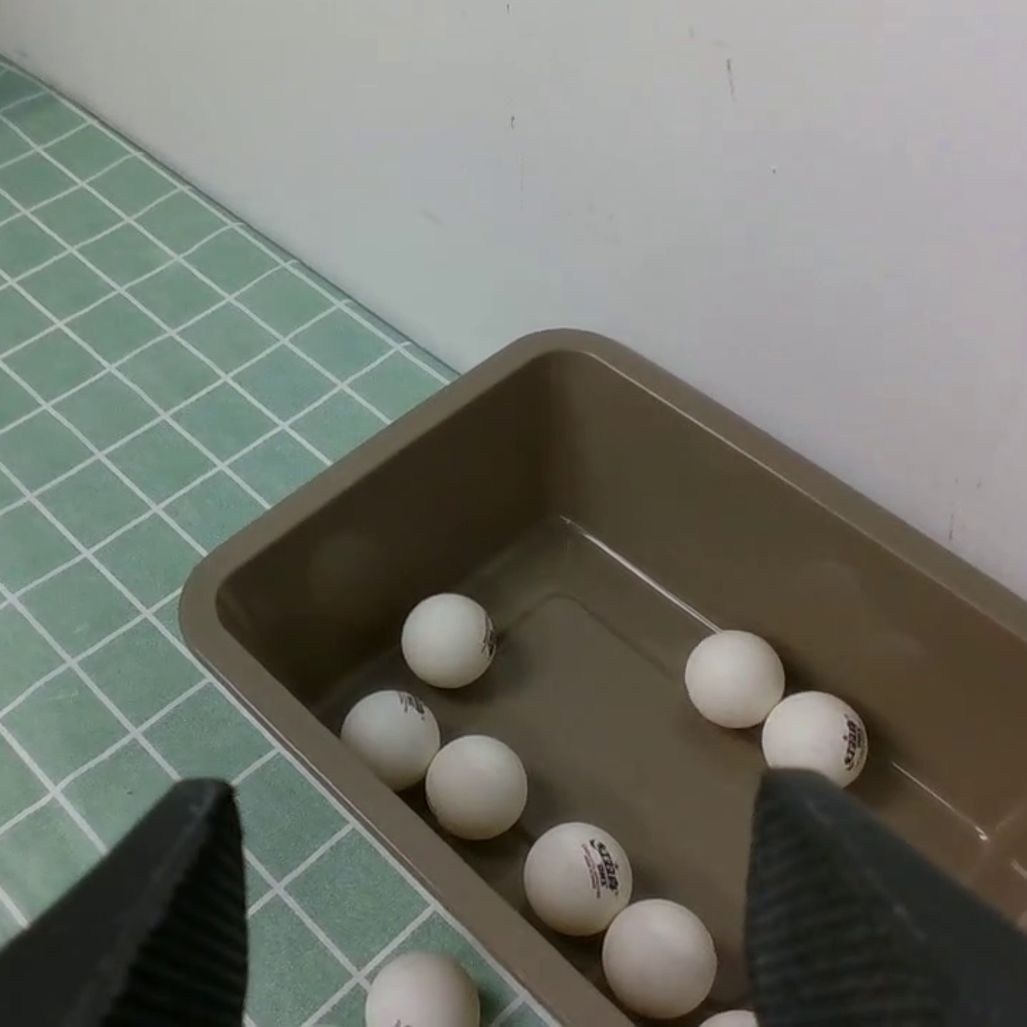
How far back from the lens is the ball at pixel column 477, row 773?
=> 51.7 cm
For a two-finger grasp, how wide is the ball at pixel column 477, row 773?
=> 4.0 cm
